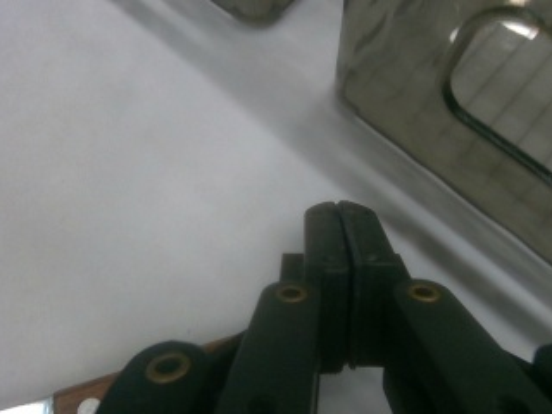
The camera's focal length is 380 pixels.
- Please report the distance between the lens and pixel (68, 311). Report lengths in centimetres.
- 11.1 centimetres
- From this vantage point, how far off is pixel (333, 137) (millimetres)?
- 123 millimetres
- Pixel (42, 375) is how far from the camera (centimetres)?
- 10.6 centimetres
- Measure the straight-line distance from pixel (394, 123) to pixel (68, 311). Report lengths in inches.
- 4.3 inches
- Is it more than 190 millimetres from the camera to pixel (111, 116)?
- no
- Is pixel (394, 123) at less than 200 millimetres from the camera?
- yes
